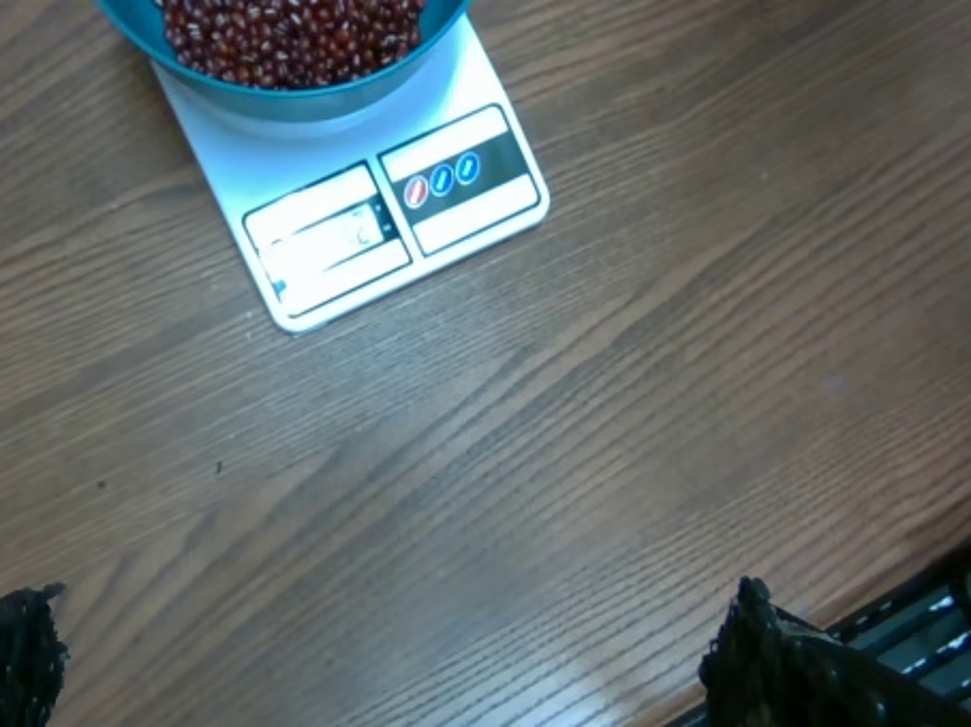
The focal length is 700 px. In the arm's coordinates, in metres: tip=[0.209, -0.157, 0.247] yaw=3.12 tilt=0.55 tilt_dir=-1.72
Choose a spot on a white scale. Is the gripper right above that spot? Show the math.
White scale: pixel (366, 195)
Where the gripper would land: (357, 499)
Offset right in the picture ≈ 0.002 m
Offset up in the picture ≈ 0.148 m
Picture right, in the arm's axes = (cos(yaw), sin(yaw)) = (cos(3.12), sin(3.12)) = (-1.000, 0.022)
Picture up, in the arm's axes = (-sin(yaw), cos(yaw)) = (-0.022, -1.000)
Move = offset right · picture right + offset up · picture up = 0.002 · (-1.000, 0.022) + 0.148 · (-0.022, -1.000) = (-0.005, -0.148) m
Target = tip + move = (0.209, -0.157) + (-0.005, -0.148) = (0.204, -0.305) m
Distance to move = √((-0.005)² + (-0.148)²) = 0.148 m
Lined up (within 0.02 m)? 0.148 ≥ 0.02, so no
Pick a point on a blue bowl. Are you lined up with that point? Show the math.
Blue bowl: pixel (309, 105)
Where the gripper would land: (357, 499)
Offset right in the picture ≈ -0.024 m
Offset up in the picture ≈ 0.163 m
Picture right, in the arm's axes = (cos(yaw), sin(yaw)) = (cos(3.12), sin(3.12)) = (-1.000, 0.022)
Picture up, in the arm's axes = (-sin(yaw), cos(yaw)) = (-0.022, -1.000)
Move = offset right · picture right + offset up · picture up = -0.024 · (-1.000, 0.022) + 0.163 · (-0.022, -1.000) = (0.020, -0.164) m
Target = tip + move = (0.209, -0.157) + (0.020, -0.164) = (0.229, -0.321) m
Distance to move = √(0.020² + (-0.164)²) = 0.165 m
Lined up (within 0.02 m)? 0.165 ≥ 0.02, so no
